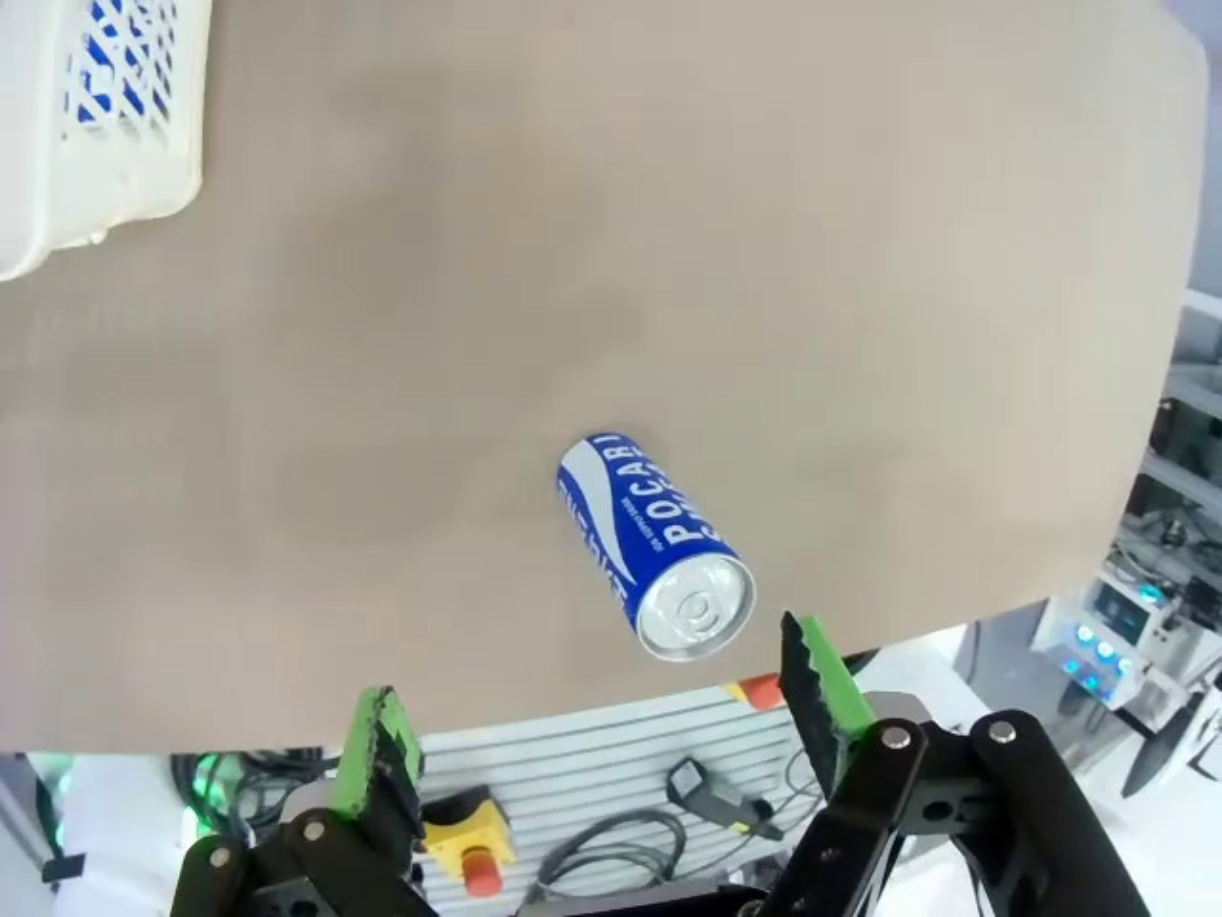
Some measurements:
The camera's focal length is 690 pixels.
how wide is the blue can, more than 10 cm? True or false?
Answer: False.
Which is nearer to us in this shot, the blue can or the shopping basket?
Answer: The shopping basket.
